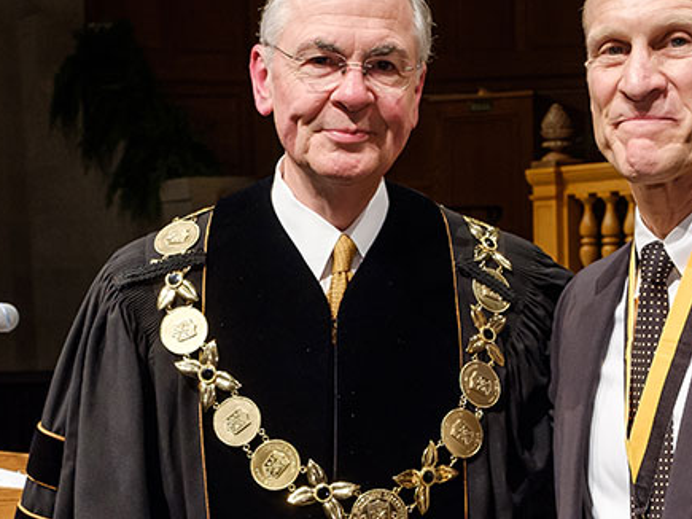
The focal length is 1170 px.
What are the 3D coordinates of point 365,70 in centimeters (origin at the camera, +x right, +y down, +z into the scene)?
(3, -31, 193)

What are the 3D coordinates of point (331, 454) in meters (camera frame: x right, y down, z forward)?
(-0.02, 0.34, 2.04)

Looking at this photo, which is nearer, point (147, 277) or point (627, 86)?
point (627, 86)

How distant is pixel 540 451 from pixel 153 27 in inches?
389

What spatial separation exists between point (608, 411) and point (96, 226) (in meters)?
9.85

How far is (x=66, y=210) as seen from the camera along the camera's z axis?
1131cm

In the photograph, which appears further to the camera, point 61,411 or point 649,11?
point 61,411

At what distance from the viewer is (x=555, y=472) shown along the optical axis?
5.90 feet

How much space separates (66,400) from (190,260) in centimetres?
32

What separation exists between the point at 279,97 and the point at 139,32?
384 inches

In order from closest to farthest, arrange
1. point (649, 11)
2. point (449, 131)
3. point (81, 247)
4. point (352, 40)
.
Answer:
point (649, 11), point (352, 40), point (449, 131), point (81, 247)

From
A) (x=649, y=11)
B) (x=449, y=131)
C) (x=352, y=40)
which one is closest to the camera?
(x=649, y=11)

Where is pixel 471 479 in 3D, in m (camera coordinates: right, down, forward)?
(0.22, 0.39, 2.05)

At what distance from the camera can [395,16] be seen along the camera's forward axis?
1954mm

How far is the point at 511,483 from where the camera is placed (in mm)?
2063

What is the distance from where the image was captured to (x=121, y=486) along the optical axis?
1.90 m

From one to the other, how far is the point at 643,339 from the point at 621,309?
14cm

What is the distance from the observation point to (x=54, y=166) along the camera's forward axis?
11362 millimetres

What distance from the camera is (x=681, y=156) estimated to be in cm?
157

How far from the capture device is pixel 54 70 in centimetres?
1124

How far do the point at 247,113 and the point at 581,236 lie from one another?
5772mm

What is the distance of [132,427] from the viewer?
1.95m

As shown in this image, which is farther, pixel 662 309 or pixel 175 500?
pixel 175 500
